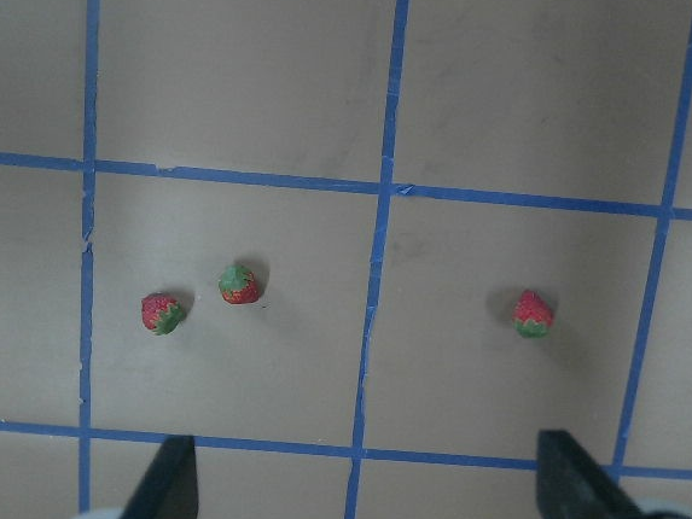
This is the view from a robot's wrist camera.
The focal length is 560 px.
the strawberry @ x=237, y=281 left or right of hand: Left
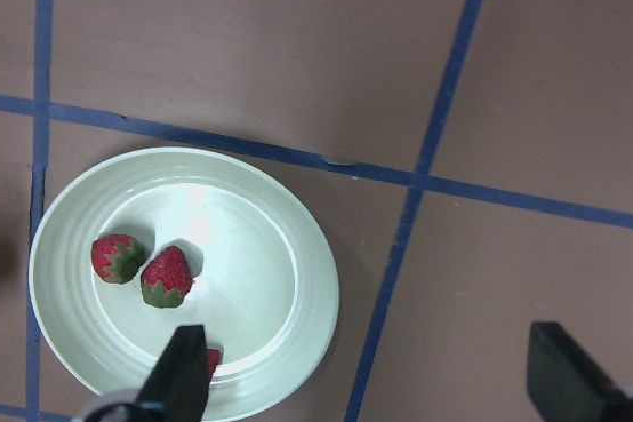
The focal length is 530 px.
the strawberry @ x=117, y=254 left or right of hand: Left
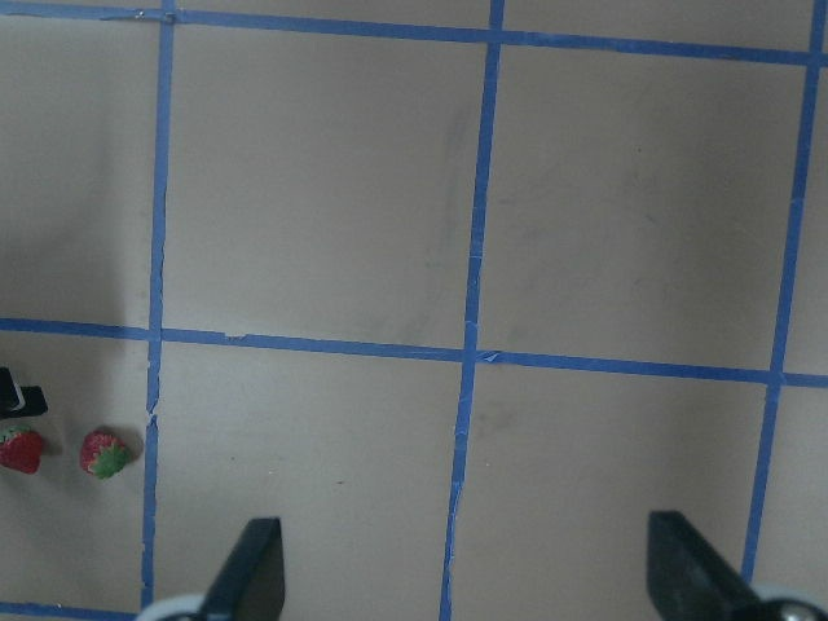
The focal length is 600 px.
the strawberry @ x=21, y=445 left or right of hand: Left
